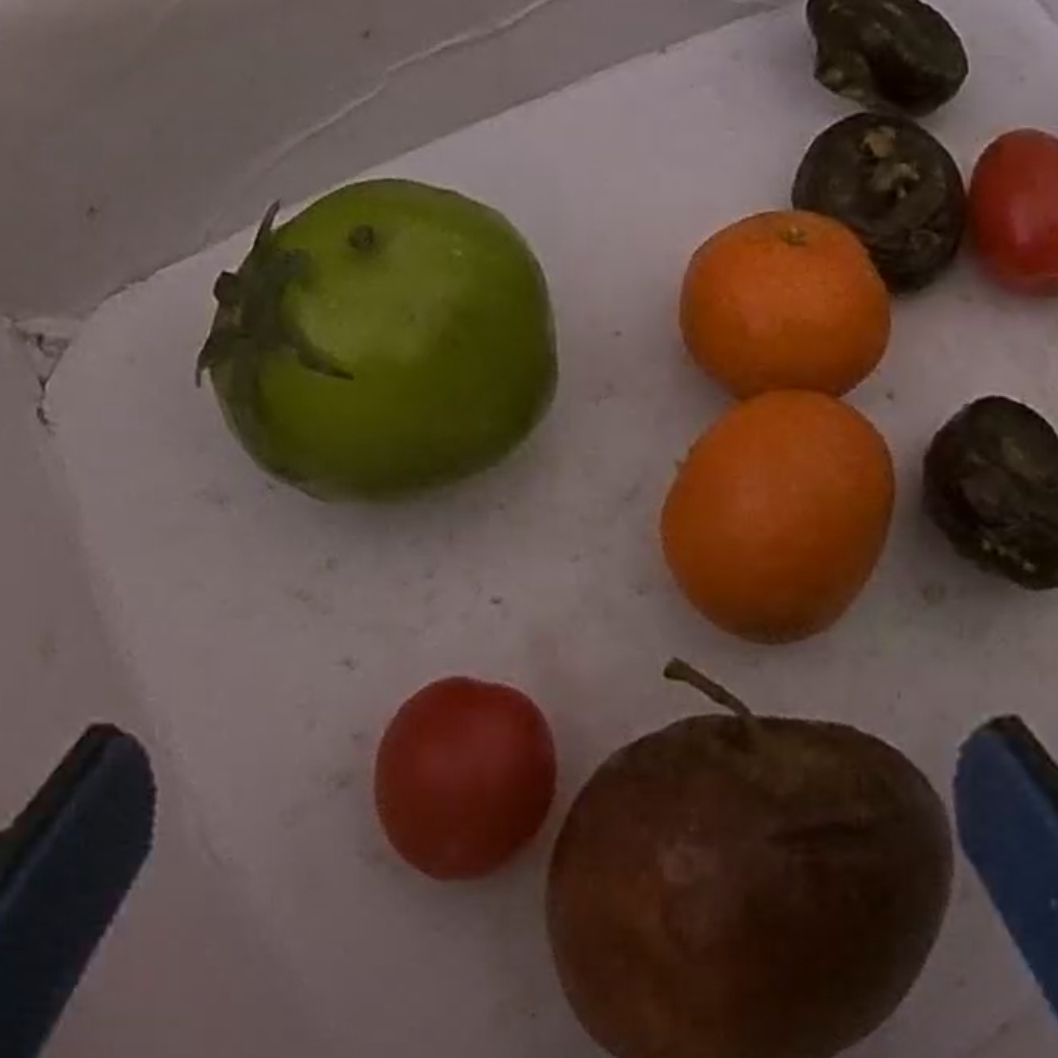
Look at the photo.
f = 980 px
If this photo were printed mirror-reversed across a two-page spread, which page would the brown apple be on, left or right?
[A] right
[B] left
[B] left

From the camera's view, can you rule out the brown apple being to the left of the red tomato at <463, 775>?
[A] no
[B] yes
[B] yes

